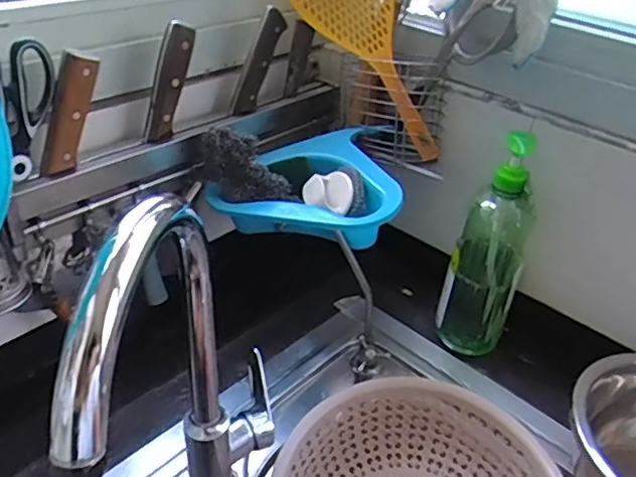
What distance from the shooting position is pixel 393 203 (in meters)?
0.639

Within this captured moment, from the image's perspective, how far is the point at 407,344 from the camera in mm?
800

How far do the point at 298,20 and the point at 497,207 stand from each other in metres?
0.366

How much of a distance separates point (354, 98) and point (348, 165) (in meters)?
0.131

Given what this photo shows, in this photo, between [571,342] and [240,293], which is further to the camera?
[240,293]

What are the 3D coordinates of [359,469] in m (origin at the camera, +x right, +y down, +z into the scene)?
(0.053, 0.291, 0.718)

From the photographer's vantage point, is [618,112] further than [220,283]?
No

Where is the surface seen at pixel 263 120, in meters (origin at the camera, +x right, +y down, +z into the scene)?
(-0.085, -0.183, 0.885)

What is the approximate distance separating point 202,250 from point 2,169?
0.438 ft

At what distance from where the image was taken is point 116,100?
0.655m

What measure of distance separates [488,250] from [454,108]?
0.661ft

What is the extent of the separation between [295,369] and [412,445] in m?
0.179

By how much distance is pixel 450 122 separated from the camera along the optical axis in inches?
30.83

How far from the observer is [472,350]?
2.564 feet

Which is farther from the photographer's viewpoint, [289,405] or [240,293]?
[240,293]

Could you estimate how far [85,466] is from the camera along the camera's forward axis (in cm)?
24.5

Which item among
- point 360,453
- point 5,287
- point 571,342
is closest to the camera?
point 5,287

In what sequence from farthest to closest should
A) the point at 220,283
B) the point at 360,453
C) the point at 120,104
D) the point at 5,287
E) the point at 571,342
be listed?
the point at 220,283 → the point at 571,342 → the point at 360,453 → the point at 120,104 → the point at 5,287

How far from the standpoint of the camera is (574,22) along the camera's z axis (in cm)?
70.4

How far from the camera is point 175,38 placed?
0.613 m

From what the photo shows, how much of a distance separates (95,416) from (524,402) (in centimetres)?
60.7

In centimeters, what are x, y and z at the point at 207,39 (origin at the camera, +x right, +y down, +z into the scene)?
(-14.4, -25.9, 74.6)

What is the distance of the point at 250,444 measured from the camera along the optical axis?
0.551 metres
